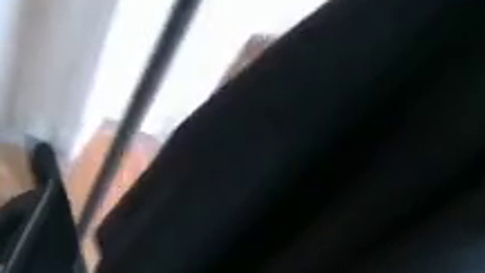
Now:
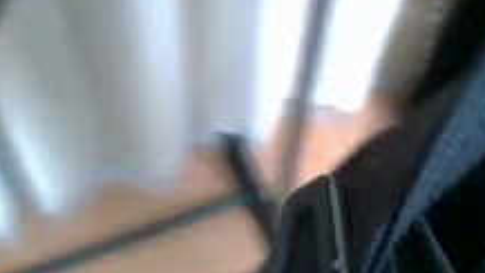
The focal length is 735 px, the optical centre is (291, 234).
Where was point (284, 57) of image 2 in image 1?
[115, 78]
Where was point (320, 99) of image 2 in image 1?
[144, 127]
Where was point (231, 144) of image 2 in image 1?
[37, 151]
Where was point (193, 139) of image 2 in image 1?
out of view
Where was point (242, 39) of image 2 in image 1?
[75, 50]
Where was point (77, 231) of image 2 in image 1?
out of view
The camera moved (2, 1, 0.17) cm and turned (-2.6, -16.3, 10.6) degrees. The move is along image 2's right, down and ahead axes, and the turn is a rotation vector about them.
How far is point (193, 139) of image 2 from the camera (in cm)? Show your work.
In image 1: out of view, so can't triangulate
Depth ≈ 135.1 cm
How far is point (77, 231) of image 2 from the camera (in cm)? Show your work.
In image 1: out of view, so can't triangulate
Depth ≈ 128.1 cm
